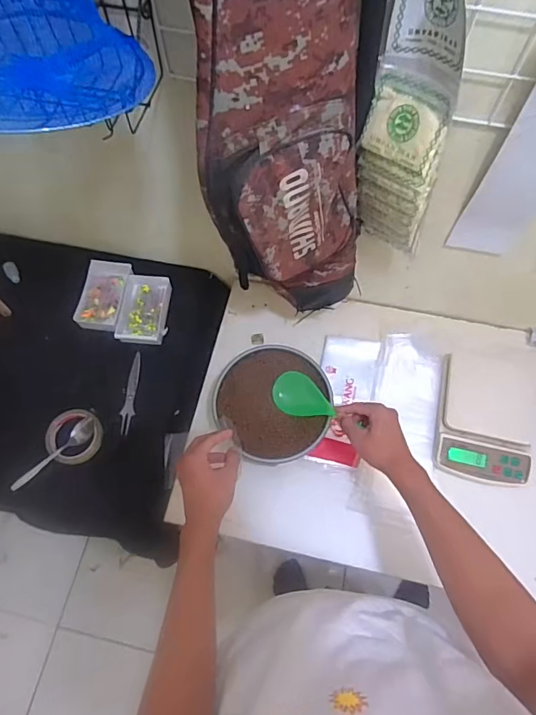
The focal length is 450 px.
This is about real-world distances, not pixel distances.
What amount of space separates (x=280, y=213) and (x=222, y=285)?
42.2cm

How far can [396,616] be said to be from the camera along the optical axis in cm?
51.6

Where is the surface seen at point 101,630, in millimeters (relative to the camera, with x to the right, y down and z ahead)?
(-493, 805, 1341)

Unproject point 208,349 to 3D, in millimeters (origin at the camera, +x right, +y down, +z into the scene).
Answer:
(-118, -16, 904)

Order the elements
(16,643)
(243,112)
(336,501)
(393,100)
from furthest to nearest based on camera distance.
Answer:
1. (16,643)
2. (336,501)
3. (393,100)
4. (243,112)

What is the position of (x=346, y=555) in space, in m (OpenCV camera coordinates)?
(0.130, 0.326, 0.749)

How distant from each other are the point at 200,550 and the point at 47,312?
2.097ft

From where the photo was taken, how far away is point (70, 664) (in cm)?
128.9

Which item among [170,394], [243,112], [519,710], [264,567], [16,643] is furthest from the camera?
[264,567]

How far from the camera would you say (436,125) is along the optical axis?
50.0 centimetres

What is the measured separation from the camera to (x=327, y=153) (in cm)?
48.0

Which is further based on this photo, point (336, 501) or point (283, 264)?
point (336, 501)

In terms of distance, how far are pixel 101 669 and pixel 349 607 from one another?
1.159 metres

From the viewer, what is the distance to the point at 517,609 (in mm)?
441

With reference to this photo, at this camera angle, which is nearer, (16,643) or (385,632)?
(385,632)

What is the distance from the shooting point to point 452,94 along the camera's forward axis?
472 mm

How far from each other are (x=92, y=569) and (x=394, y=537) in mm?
1038

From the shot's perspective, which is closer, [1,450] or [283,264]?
[283,264]

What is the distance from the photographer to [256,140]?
46.3 centimetres

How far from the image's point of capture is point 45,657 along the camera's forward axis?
128.2 centimetres

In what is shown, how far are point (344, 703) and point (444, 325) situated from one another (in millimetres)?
716

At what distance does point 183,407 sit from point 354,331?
36.6 cm

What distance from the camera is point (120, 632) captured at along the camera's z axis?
1.349 metres
